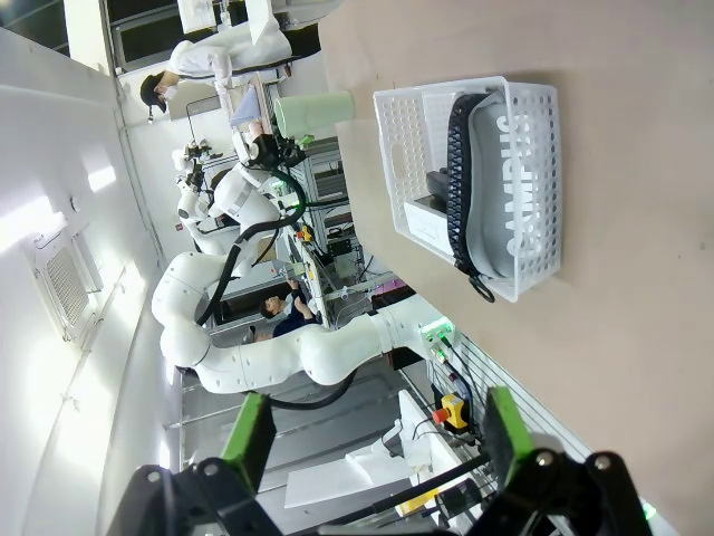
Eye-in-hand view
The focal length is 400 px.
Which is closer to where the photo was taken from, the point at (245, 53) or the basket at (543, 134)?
The basket at (543, 134)

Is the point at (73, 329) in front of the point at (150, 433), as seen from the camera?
Yes

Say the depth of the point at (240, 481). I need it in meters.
0.1 m

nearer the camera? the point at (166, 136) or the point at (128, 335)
The point at (128, 335)

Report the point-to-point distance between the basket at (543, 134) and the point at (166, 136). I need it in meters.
5.8 m

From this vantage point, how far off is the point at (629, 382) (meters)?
0.3 m

